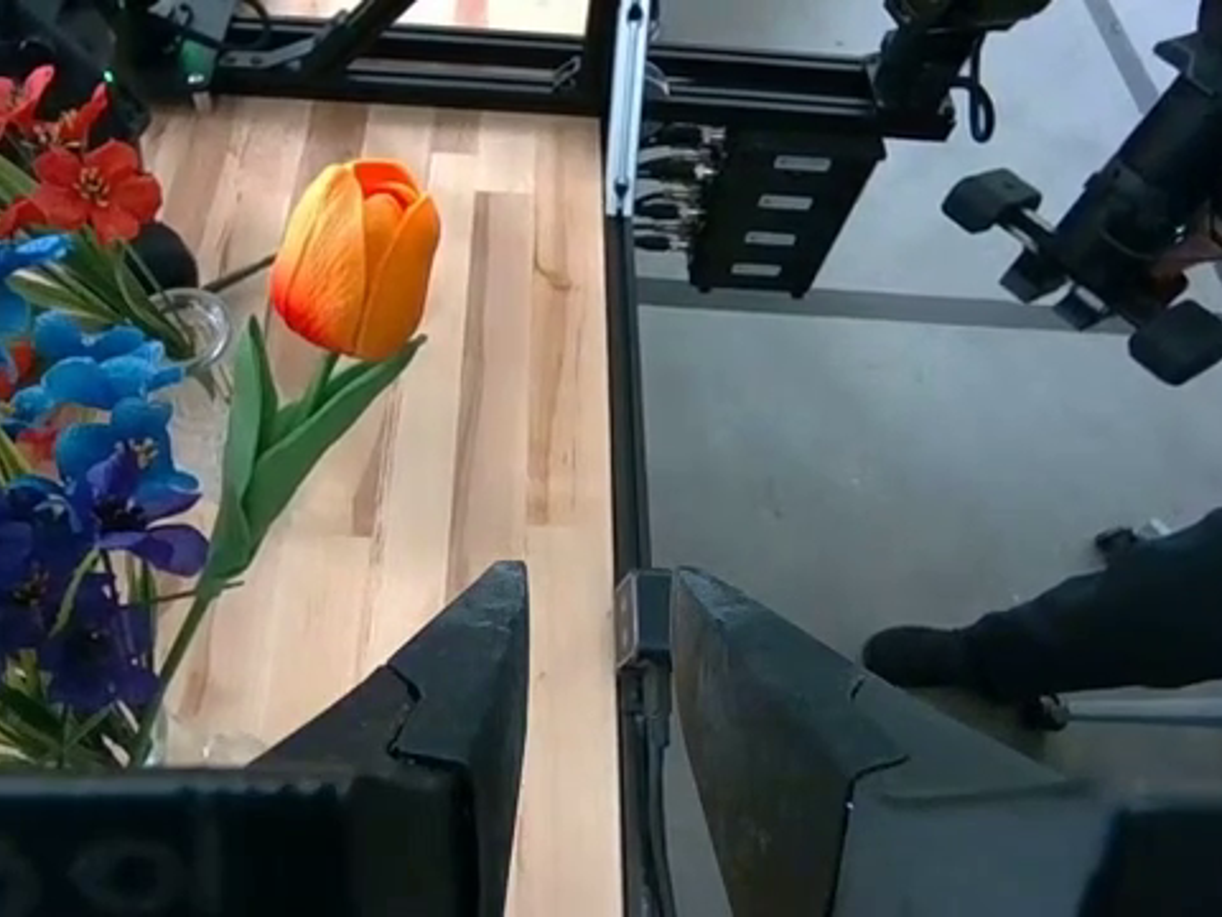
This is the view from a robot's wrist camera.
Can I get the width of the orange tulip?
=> 3.2 centimeters
